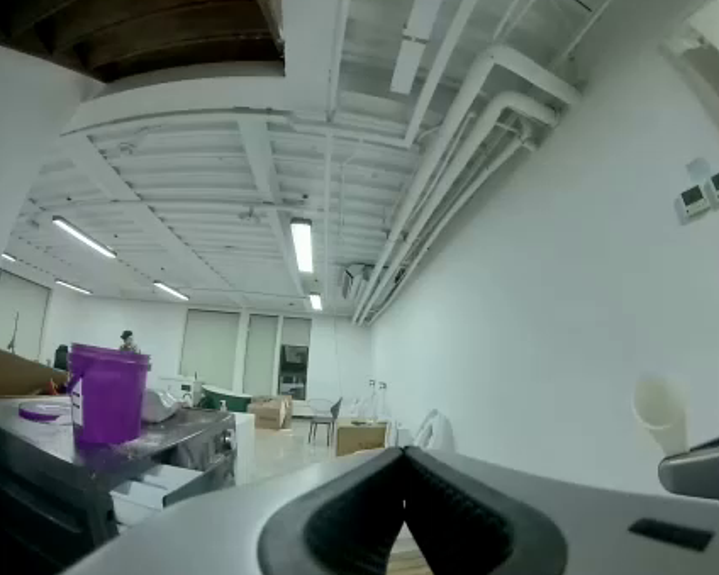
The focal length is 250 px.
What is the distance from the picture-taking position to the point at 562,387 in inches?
31.99

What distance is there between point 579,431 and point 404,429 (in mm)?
1966

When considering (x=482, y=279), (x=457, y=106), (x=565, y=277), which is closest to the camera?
(x=565, y=277)

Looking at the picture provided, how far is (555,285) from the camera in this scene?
95.5cm

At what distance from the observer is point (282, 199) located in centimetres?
245.6

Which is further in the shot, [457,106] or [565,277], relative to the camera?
[457,106]

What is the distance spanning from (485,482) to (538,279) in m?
1.317

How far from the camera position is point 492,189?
158.3 cm

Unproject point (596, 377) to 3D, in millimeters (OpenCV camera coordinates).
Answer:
(867, 311, 666)

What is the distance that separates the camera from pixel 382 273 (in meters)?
3.418

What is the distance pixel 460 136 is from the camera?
129.3 centimetres

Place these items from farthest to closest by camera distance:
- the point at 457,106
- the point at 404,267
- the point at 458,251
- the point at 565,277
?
the point at 404,267
the point at 458,251
the point at 457,106
the point at 565,277

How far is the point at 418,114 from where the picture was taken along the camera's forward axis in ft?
3.809

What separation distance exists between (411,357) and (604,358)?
7.423 feet

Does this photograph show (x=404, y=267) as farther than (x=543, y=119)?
Yes

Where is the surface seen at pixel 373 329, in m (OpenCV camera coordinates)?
(0.257, 0.774, 4.633)

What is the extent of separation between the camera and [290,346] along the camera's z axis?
4578 millimetres

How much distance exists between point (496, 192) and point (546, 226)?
1.916 feet

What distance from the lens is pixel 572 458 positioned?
65.6 cm

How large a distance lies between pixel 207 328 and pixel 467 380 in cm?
478.2

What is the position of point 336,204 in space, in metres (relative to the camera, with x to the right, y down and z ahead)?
(-0.231, -0.816, 2.512)

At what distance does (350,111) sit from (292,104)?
1.263ft

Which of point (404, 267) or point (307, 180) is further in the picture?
point (404, 267)
